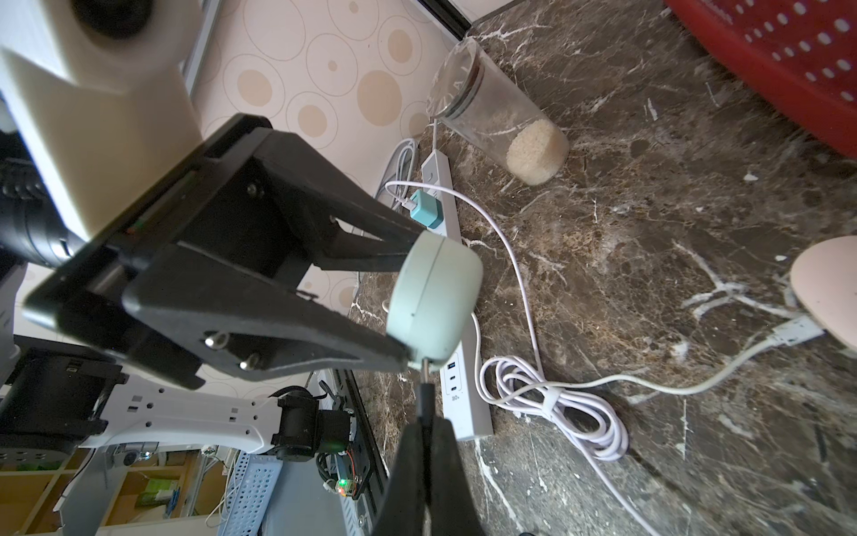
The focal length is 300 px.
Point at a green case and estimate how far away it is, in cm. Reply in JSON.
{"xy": [433, 302], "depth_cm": 9.3}
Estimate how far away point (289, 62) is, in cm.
58.9
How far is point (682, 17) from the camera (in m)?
0.252
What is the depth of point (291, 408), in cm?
47.2
